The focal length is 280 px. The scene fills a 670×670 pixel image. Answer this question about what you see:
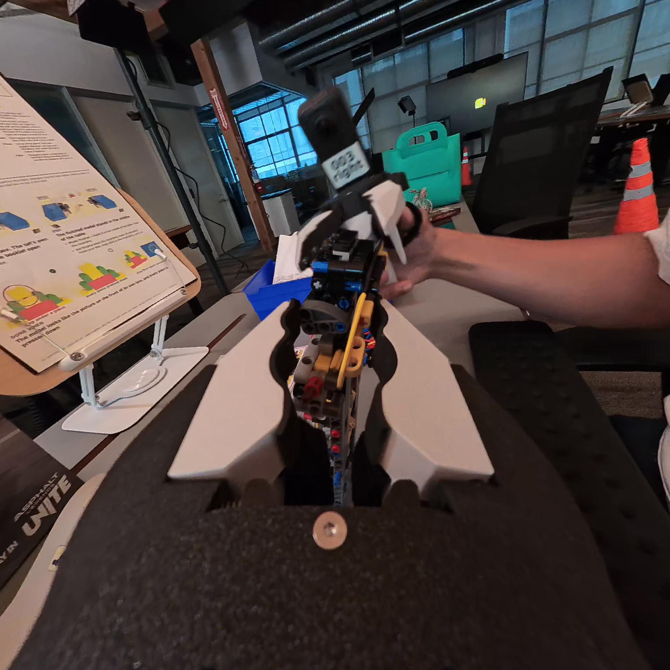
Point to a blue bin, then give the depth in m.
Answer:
(270,290), 0.538 m

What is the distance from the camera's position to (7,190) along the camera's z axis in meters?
0.378

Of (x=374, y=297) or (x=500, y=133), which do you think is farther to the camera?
(x=500, y=133)

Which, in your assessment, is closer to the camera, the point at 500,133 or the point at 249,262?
the point at 500,133

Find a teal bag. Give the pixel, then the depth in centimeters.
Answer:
(424,163), 119.2 centimeters

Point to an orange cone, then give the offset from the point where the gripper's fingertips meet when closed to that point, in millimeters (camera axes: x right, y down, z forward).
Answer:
[638, 188], offset (1625, -770, 1353)

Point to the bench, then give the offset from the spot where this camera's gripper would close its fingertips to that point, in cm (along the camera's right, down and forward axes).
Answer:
(446, 308), offset (20.2, -3.4, 35.9)

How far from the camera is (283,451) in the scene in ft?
0.232

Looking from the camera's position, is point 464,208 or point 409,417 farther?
point 464,208

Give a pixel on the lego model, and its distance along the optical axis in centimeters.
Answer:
[335,348], 13.5 centimeters

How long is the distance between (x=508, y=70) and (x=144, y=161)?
5937 millimetres

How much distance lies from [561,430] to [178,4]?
3.417ft

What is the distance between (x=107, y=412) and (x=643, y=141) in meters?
2.457

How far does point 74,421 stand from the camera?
0.474m

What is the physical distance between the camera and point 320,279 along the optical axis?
0.420 ft

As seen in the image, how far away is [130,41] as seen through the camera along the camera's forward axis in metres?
0.613

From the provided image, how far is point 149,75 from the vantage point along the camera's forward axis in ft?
13.721

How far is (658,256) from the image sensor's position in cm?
25.7

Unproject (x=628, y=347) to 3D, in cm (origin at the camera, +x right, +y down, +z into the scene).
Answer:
(36.7, 1.5, 35.1)

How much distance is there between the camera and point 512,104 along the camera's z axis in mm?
1104

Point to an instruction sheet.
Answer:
[72,232]

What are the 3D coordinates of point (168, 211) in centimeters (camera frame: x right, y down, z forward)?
(-265.5, -196.0, 447.8)

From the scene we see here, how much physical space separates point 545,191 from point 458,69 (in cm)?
580.4
